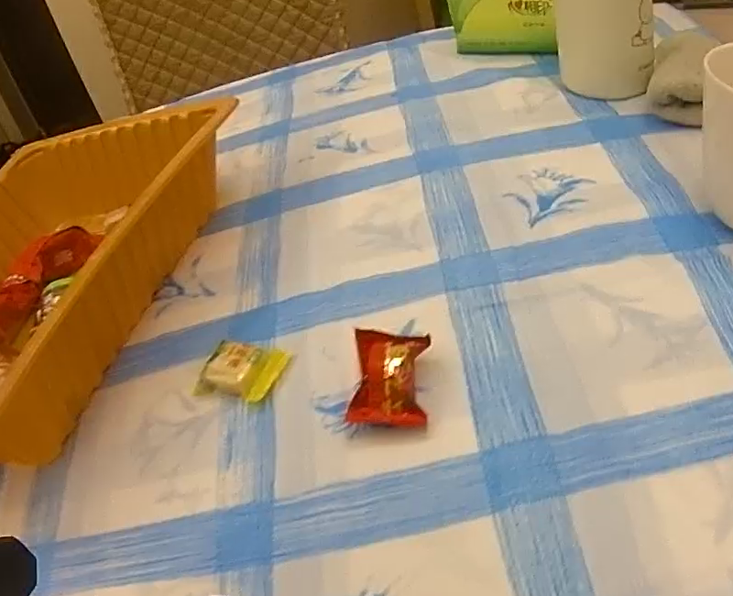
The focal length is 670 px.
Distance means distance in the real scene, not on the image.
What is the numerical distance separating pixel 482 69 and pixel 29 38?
3058 millimetres

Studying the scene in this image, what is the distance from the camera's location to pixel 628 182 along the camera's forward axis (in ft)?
1.21

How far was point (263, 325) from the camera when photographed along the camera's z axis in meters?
0.35

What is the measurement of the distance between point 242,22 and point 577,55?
87.2cm

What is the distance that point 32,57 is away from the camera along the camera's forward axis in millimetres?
2884

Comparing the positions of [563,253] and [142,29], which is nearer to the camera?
[563,253]

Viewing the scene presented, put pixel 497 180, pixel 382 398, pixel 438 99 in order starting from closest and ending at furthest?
pixel 382 398 < pixel 497 180 < pixel 438 99

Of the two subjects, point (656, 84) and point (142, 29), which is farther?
point (142, 29)

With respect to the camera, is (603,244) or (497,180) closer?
(603,244)

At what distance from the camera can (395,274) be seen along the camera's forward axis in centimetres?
35.1

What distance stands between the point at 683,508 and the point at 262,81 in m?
0.54

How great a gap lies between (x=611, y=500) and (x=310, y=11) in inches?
43.86

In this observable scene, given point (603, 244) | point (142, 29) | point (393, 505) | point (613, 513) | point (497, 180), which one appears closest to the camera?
point (613, 513)

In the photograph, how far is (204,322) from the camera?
1.196 feet

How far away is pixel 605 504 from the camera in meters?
0.22

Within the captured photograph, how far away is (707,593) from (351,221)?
27.9 centimetres

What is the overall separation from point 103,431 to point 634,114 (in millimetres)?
374

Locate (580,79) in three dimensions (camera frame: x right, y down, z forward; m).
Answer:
(0.143, -0.158, 0.448)

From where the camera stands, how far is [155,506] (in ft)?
0.92

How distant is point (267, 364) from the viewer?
12.52 inches

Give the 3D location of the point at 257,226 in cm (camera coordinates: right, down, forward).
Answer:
(-6.7, -4.5, 42.2)

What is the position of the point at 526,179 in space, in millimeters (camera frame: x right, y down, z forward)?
(91, -71, 388)

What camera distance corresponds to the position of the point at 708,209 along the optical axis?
33.2cm
